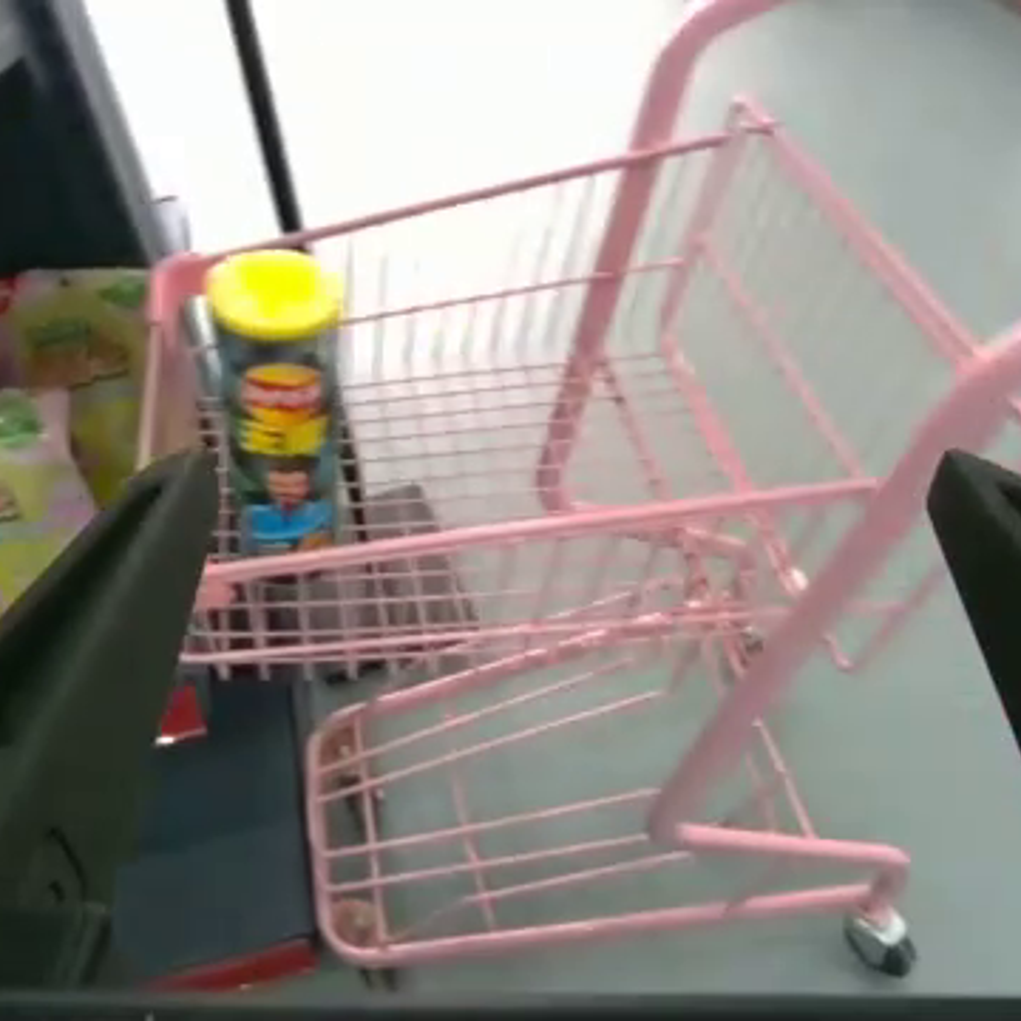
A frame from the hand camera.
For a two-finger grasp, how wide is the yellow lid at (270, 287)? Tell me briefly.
6.5 cm
